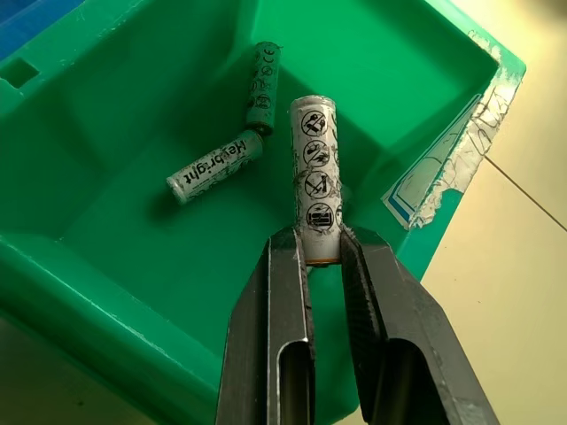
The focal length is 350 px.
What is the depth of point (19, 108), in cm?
9.1
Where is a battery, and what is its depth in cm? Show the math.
Location: (211, 168)
Opposite edges: (209, 153), (225, 178)
Size in pixels = √((225 − 209)² + (178 − 153)²) = 30 px
Physical size ≈ 1.4 cm
Depth = focal length × physical size / size in pixels = 350 × 1.4 / 30 = 16.3 cm
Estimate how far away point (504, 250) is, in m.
0.218
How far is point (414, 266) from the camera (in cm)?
11.3
